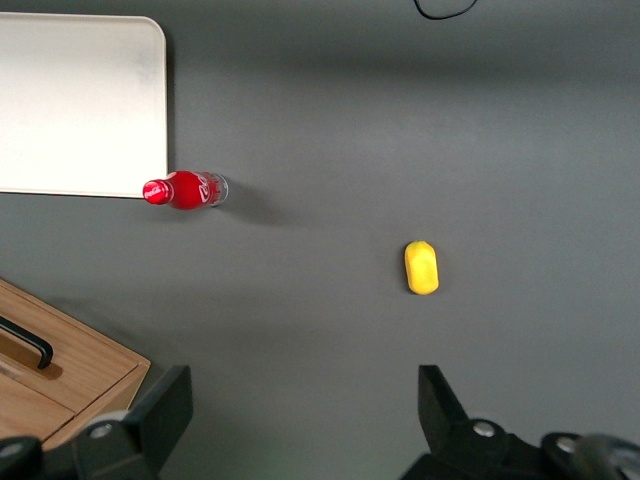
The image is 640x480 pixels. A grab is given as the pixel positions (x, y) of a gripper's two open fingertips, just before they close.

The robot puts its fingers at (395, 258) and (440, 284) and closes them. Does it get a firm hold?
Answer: Yes

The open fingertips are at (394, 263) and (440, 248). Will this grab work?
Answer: Yes

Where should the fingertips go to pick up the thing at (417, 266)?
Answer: [[398, 269], [439, 263]]

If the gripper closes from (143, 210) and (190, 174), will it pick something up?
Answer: Yes

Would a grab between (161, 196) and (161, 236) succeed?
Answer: No

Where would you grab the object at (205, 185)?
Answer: [[172, 169], [175, 211]]

